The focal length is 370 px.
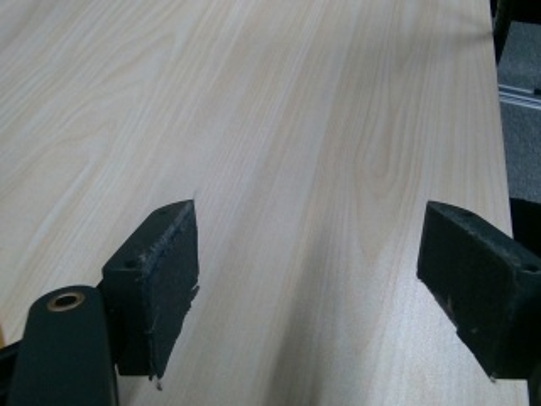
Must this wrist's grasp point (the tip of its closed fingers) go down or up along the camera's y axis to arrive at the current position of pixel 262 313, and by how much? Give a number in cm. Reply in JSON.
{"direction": "down", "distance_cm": 4.1}

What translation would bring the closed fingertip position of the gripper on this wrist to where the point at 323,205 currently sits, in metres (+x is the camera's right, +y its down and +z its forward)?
(0.016, -0.006, 0.078)

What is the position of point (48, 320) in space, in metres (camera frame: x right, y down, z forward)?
(-0.039, 0.020, 0.064)

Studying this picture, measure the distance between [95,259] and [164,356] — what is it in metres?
0.11

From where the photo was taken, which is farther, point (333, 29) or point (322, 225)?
point (333, 29)

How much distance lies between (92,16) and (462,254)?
0.32m

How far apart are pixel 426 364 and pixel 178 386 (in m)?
0.10

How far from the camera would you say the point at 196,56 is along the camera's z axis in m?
0.26

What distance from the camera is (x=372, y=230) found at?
183 mm

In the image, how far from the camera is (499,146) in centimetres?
21.6

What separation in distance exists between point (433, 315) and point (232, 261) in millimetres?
93

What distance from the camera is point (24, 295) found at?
164 millimetres

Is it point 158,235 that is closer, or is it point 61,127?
point 158,235

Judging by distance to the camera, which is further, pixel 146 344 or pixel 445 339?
pixel 445 339

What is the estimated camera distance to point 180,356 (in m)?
0.15

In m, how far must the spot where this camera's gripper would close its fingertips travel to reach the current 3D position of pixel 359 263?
0.07

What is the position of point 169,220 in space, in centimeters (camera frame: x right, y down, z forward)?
(-2.5, 0.4, 9.0)

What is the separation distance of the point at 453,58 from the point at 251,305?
0.754ft

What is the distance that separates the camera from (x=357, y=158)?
209mm

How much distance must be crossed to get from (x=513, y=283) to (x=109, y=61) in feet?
0.89

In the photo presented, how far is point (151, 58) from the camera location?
0.26 meters

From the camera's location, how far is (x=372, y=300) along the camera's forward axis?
163 mm

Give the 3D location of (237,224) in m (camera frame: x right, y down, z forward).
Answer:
(-0.016, 0.011, 0.185)

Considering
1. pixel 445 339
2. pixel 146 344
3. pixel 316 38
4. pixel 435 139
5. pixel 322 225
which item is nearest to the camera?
pixel 146 344

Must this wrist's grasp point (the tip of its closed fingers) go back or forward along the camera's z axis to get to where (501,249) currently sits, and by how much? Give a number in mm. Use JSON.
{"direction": "back", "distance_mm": 41}

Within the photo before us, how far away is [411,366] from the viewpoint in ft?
0.48

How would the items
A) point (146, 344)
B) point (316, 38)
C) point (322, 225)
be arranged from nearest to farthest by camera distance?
point (146, 344)
point (322, 225)
point (316, 38)
